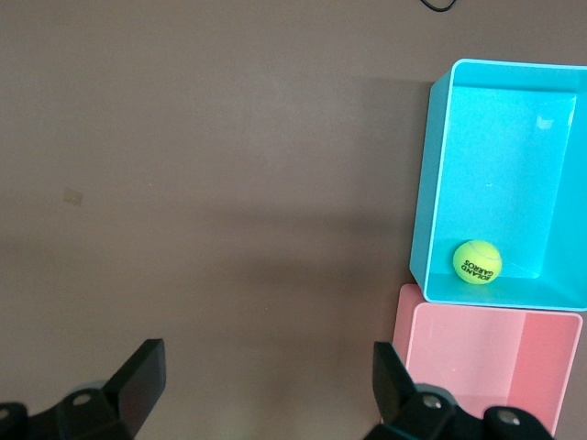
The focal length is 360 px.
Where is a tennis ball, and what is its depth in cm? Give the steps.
Location: (478, 258)
Edges: (477, 240), (477, 283)
Size in the image = 283 - 240 = 43 px
Real size ~ 6.7 cm
Depth = focal length * real size / size in the image = 360 * 6.7 / 43 = 56.1 cm
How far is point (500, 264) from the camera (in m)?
0.537
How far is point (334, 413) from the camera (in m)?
0.643
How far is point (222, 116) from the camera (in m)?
0.548
